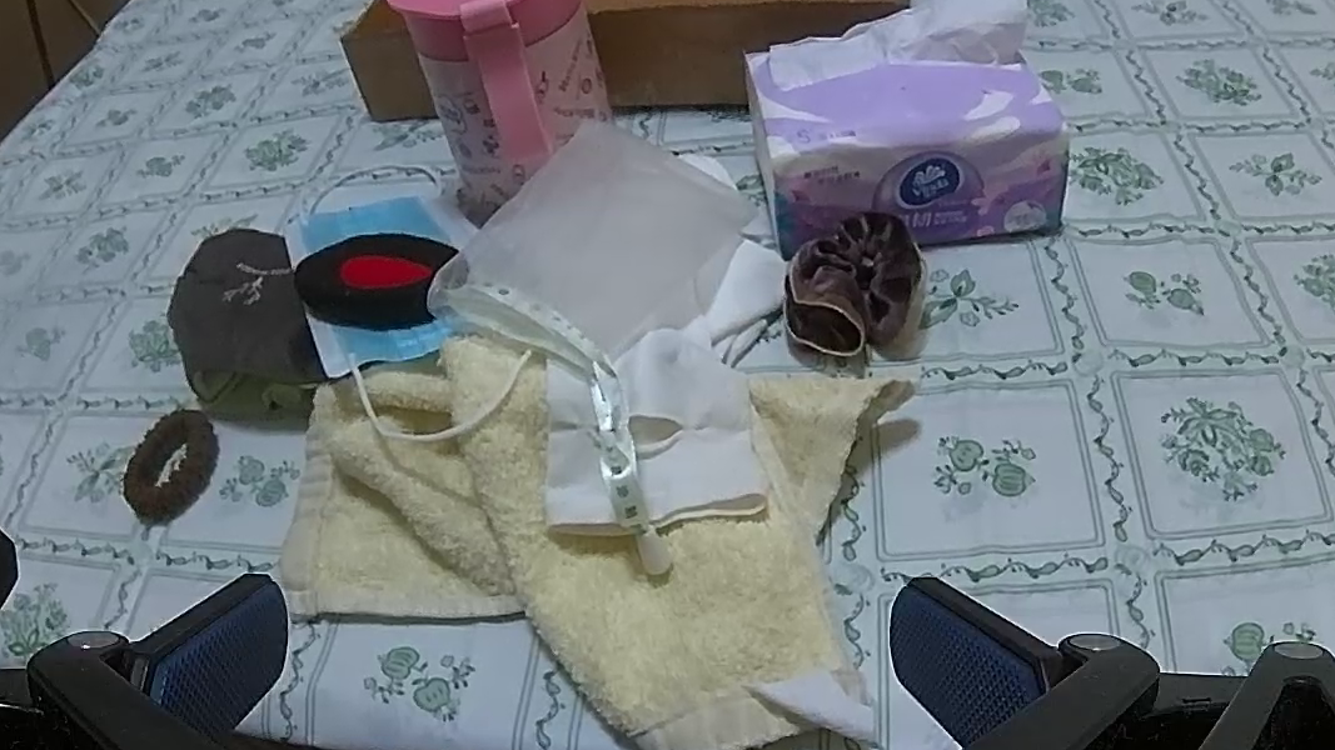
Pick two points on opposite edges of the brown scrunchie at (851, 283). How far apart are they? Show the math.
True size ≈ 5.6 cm
Edge pixels: (785, 289), (923, 289)
Apparent size = 923 − 785 = 138 px
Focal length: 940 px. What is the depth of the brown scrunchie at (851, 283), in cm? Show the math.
Depth = focal length × true size / apparent size = 940 × 5.6 / 138 = 38.1 cm
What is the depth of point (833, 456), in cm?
31.9
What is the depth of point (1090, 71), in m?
0.472
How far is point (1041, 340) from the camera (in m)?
0.353
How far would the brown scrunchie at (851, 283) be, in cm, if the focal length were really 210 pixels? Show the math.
Depth = focal length × true size / apparent size = 210 × 5.6 / 138 = 8.5 cm
